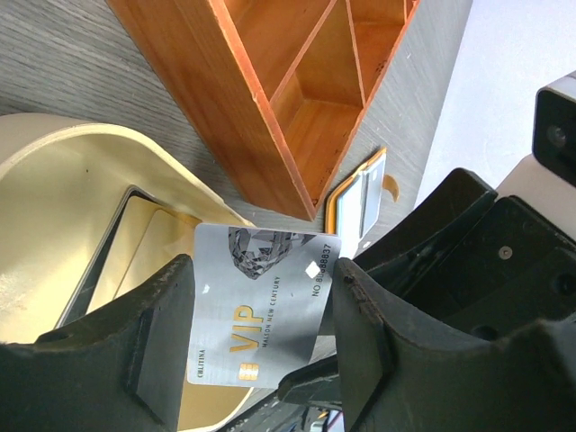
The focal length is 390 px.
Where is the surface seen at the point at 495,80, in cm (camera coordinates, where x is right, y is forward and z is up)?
(39.6, 76.4, 25.9)

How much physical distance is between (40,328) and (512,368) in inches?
6.02

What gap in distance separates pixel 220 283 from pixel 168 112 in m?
0.084

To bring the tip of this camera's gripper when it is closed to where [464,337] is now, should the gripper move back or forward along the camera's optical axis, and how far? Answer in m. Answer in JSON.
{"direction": "back", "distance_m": 0.073}

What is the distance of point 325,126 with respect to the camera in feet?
0.839

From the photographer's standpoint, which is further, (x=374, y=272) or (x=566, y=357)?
(x=374, y=272)

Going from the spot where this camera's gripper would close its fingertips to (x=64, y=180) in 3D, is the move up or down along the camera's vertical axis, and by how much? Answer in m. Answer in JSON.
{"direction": "up", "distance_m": 0.032}

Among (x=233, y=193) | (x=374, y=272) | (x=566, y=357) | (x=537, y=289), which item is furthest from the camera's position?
(x=233, y=193)

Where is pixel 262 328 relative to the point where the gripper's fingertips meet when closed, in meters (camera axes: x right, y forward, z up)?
(0.000, 0.008, -0.027)

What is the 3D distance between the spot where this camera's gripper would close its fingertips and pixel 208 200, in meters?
0.033

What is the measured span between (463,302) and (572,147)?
0.075 meters

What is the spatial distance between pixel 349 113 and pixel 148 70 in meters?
0.136

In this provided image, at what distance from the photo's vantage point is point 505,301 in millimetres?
150

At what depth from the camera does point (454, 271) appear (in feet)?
0.585

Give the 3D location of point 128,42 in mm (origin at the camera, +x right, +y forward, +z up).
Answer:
(-63, 149, 68)

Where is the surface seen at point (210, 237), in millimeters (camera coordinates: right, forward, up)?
(-28, 138, -8)

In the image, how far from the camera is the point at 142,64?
0.156 meters

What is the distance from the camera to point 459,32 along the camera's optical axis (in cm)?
73.9

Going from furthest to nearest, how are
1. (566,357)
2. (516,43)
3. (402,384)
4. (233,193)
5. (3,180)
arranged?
(516,43) → (233,193) → (3,180) → (402,384) → (566,357)

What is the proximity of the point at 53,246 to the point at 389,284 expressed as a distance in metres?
0.140

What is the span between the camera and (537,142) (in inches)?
6.88

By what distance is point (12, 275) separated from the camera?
125 millimetres

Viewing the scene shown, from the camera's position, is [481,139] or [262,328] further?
[481,139]

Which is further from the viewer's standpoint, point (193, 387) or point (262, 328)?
point (193, 387)

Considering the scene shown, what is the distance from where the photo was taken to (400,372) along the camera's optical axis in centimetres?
7.0

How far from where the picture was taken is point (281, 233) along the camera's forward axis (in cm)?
13.9

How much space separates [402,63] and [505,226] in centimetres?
35.5
